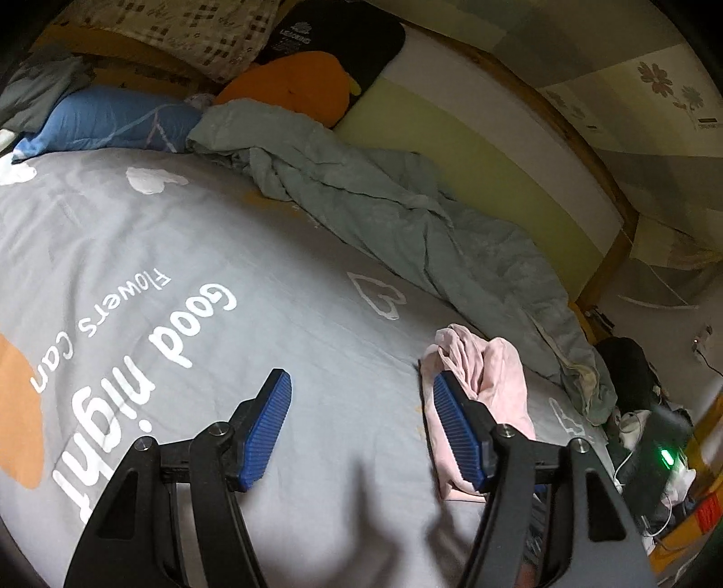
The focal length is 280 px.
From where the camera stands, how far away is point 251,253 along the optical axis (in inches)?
12.35

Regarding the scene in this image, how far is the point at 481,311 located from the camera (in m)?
0.59

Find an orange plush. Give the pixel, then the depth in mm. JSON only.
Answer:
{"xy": [289, 81], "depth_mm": 701}

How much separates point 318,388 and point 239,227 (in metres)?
0.26

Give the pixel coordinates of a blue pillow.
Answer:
(104,118)

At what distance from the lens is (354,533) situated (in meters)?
0.12

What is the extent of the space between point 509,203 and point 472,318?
2.428ft

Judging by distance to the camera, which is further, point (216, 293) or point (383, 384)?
point (383, 384)

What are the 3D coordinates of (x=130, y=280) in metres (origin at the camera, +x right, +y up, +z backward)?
(-0.180, 0.017, -0.163)

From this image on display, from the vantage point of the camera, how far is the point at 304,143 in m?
0.61

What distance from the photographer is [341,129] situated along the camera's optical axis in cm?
95.1

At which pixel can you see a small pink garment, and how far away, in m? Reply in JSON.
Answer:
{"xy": [502, 370], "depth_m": 0.250}

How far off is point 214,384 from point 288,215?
0.44m

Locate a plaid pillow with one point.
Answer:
(190, 27)

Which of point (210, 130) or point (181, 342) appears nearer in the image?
point (181, 342)

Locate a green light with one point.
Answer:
(667, 457)

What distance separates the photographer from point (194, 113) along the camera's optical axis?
47.8 cm

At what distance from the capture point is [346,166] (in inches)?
25.48

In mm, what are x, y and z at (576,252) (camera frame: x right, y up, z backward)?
(1096, 252, -1074)

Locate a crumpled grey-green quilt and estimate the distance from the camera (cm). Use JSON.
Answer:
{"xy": [406, 217], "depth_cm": 64.0}

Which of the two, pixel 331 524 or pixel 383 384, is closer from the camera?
pixel 331 524

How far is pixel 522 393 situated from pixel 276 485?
258 mm

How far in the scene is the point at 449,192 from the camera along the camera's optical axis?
0.98m
